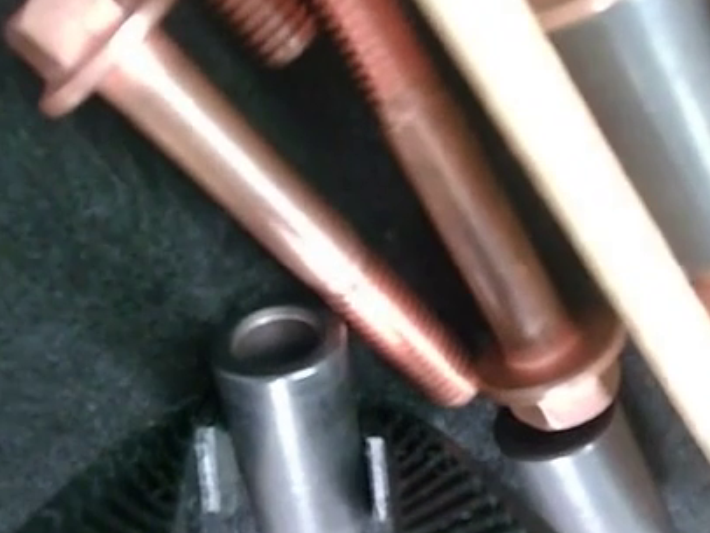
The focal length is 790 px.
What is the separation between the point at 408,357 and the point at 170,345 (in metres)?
0.037

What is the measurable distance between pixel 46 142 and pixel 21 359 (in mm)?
35

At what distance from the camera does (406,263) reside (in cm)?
12.8

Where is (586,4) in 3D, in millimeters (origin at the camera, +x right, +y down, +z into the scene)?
(27, -31, 97)

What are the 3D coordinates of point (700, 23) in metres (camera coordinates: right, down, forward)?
(0.041, -0.029, 0.100)

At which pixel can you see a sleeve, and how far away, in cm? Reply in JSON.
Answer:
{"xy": [278, 381], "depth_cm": 10.7}

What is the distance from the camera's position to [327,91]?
0.376 feet

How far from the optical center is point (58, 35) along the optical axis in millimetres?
91

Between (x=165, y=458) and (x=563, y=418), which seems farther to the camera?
(x=563, y=418)

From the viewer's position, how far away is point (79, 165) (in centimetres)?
10.8

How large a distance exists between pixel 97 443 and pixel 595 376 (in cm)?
8.0

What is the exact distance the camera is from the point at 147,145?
0.109 m

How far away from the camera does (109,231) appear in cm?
11.3

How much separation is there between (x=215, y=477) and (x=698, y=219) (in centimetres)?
7.7

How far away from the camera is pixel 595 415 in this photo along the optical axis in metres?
0.134

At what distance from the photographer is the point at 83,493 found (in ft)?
0.321
